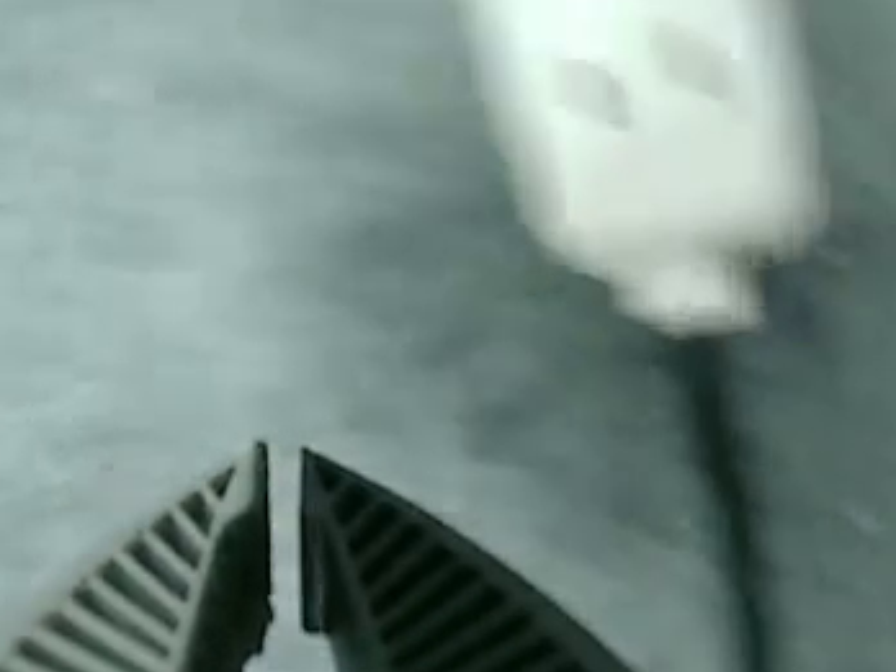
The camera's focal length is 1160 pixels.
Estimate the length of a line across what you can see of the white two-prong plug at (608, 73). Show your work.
Actual size ≈ 3.9 cm
Edges: (490, 104), (792, 27)
Size in pixels = √((792 - 490)² + (104 - 27)²) = 312 px
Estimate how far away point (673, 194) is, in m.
0.13
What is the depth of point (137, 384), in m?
0.16
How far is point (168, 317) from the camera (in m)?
0.16
